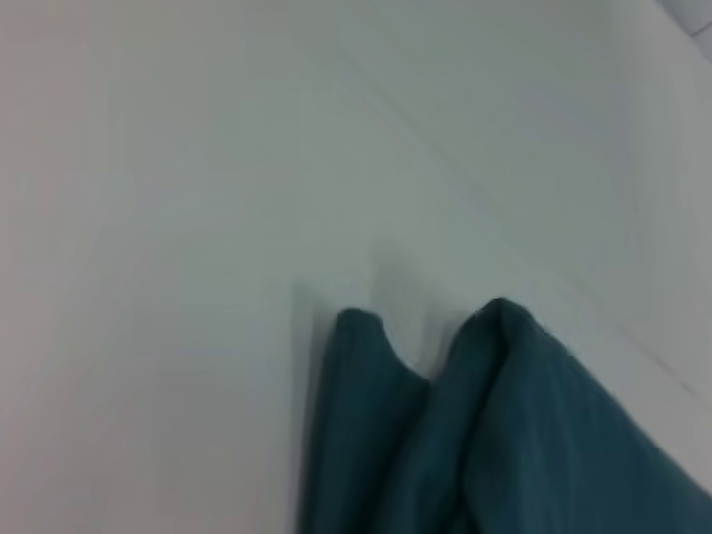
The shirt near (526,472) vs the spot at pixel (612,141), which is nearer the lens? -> the shirt near (526,472)
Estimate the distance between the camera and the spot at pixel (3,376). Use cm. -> 17.8 centimetres
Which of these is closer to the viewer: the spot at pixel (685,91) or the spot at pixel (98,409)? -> the spot at pixel (98,409)
